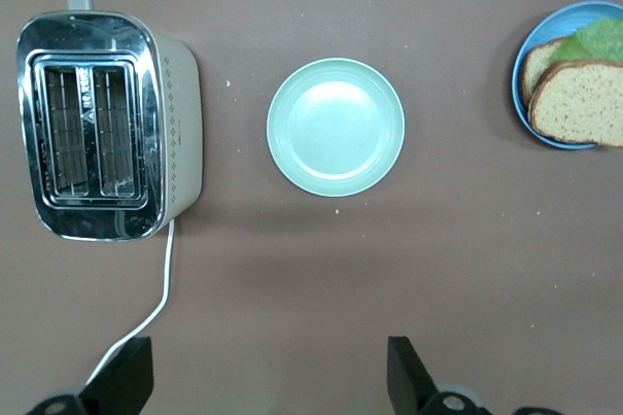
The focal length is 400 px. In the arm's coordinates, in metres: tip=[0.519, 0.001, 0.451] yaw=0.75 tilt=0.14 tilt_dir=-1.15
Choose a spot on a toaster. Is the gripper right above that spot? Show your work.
Toaster: at (109, 127)
Going straight down, the gripper lands at: (303, 169)
Error right in the picture ≈ -0.211 m
Error up in the picture ≈ 0.077 m
Picture right, in the arm's axes = (cos(yaw), sin(yaw)) = (cos(0.75), sin(0.75)) = (0.732, 0.682)
Picture up, in the arm's axes = (-sin(yaw), cos(yaw)) = (-0.682, 0.732)
Move = error right · picture right + error up · picture up = -0.211 · (0.732, 0.682) + 0.077 · (-0.682, 0.732) = (-0.207, -0.088) m
Goal = tip + move = (0.519, 0.001) + (-0.207, -0.088) = (0.312, -0.087) m
Length of the move = √((-0.207)² + (-0.088)²) = 0.225 m
Lined up (within 0.02 m)? 0.225 ≥ 0.02, so no
